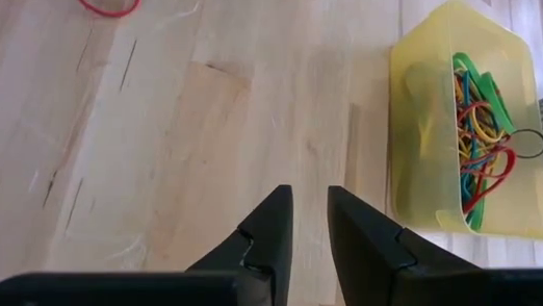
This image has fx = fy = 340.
[INFO] pixel (124, 144) camera depth: 7.6 inches
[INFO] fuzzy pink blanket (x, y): not found
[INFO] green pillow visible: no
[INFO] bin (x, y): (476, 132)
